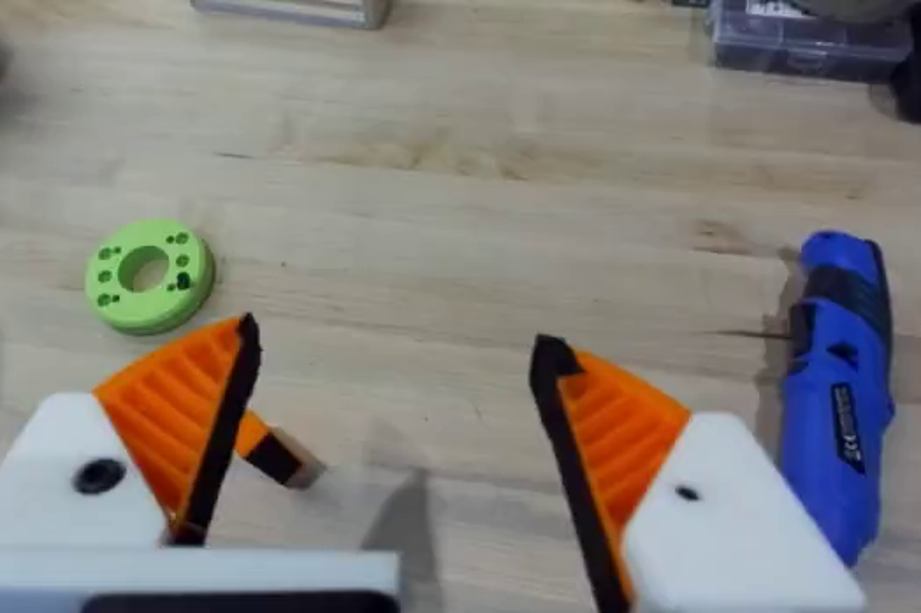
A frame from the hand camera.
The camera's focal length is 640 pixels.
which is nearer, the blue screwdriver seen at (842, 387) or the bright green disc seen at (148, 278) The blue screwdriver.
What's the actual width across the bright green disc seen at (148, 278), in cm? 8.9 cm.
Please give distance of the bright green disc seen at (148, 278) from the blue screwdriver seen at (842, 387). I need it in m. 0.449 m.
